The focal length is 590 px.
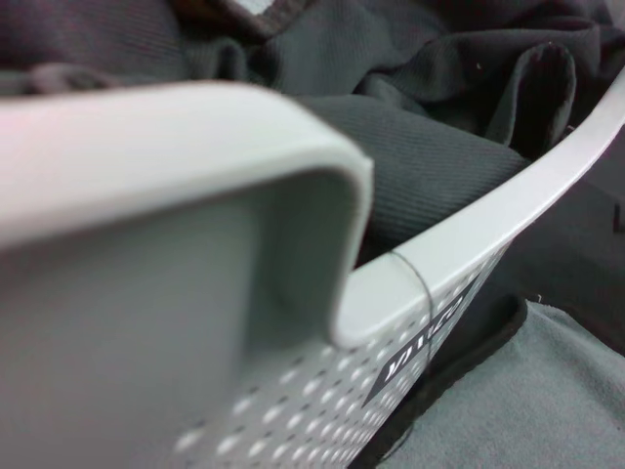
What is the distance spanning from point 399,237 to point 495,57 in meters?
0.124

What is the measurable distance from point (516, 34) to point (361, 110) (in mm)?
111

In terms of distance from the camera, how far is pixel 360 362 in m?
0.119

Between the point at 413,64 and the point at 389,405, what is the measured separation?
116 mm

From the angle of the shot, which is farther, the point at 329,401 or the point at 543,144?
the point at 543,144

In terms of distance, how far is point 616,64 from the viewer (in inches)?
8.51

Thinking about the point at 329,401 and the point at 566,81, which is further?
the point at 566,81

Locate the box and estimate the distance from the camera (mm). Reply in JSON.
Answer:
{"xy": [457, 239], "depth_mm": 104}

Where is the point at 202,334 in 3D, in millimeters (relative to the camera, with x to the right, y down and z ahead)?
(-11, 10, 63)

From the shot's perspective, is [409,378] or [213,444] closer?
[213,444]

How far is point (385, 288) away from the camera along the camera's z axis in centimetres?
8.6

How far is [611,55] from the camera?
0.222 meters

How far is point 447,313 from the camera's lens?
0.570ft

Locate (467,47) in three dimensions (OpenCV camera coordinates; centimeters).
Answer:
(5.5, -6.5, 20.5)

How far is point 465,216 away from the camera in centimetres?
11.2

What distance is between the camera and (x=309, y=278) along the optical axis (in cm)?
6.1

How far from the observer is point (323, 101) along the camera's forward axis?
11.5cm

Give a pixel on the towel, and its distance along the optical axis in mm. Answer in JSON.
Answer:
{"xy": [527, 401], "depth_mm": 291}
